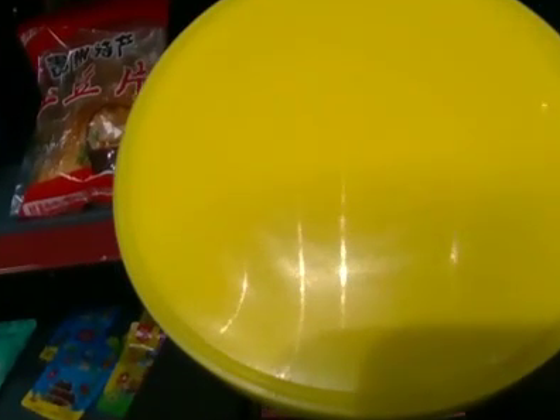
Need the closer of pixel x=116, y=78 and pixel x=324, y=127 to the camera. Pixel x=324, y=127
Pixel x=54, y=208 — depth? 50.7 centimetres
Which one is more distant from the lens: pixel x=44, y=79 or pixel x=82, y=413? Pixel x=82, y=413
